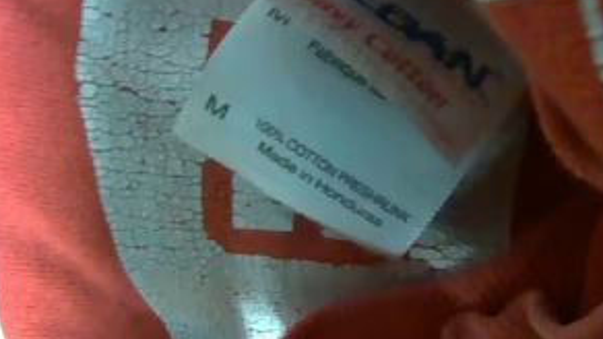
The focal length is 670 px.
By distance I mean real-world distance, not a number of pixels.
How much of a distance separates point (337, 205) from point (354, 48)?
1.9 centimetres

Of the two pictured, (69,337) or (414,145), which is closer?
(414,145)

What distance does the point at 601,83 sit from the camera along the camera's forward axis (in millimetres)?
55

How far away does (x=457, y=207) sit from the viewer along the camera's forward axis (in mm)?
90

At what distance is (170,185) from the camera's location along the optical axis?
9.3 centimetres

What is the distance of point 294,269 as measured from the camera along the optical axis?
9.4 centimetres

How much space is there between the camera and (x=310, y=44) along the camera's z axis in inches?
3.18

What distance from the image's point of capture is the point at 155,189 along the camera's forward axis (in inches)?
3.69

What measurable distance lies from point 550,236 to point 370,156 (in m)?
0.030

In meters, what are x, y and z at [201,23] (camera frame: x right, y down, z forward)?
(-0.013, -0.019, 0.092)

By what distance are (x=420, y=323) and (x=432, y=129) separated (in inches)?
1.12

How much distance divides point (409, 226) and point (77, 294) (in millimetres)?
50

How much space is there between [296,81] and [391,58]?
0.012m

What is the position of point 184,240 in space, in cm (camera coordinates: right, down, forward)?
(-1.6, 1.0, 9.5)

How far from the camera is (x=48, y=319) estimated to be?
10.1 centimetres

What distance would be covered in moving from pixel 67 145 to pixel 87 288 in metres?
0.021

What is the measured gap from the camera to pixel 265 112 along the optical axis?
8.2 centimetres

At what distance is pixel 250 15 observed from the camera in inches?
3.23

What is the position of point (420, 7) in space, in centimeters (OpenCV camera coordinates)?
(1.5, -2.0, 8.1)
